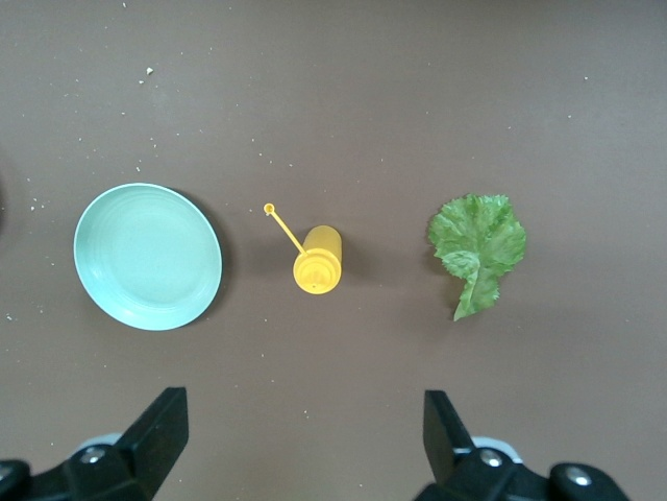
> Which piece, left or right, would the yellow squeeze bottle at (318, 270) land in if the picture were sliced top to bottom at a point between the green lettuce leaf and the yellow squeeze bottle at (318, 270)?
left
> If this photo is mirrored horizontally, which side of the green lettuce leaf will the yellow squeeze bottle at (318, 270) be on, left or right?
right
